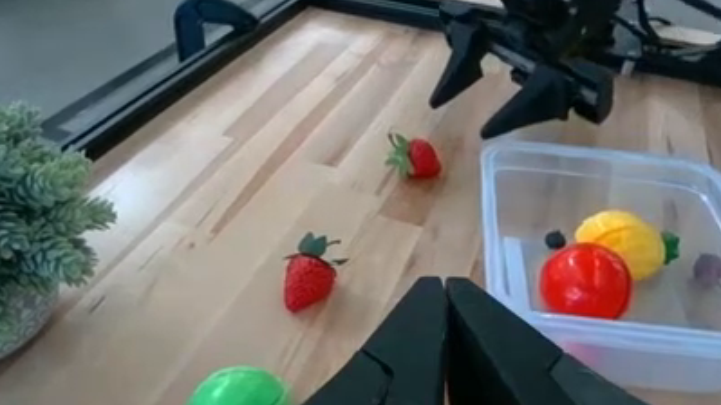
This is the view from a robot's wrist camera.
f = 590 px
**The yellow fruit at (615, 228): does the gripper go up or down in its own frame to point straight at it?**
Shift down.

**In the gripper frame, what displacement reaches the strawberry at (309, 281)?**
Go 6.7cm to the left, 11.3cm down and 23.1cm forward.

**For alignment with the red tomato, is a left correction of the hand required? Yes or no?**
No

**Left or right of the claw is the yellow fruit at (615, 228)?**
I'd say right.

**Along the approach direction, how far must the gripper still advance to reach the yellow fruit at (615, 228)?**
26.2cm from the fingertips.

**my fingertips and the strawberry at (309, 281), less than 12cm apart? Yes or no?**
No

